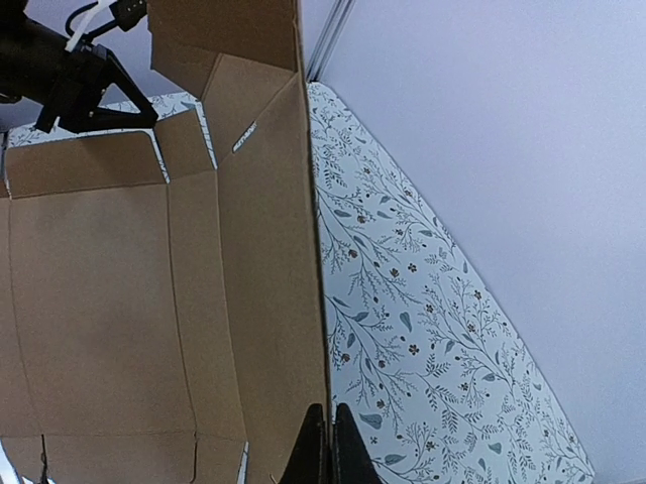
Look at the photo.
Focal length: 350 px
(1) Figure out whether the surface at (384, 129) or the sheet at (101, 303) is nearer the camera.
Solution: The sheet at (101, 303)
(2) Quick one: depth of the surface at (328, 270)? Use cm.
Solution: About 50 cm
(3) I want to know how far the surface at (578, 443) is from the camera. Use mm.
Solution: About 472 mm
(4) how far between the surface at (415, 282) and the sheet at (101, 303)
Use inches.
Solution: About 18 in
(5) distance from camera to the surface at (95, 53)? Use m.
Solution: About 0.18 m
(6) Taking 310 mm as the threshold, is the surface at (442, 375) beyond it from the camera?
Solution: Yes
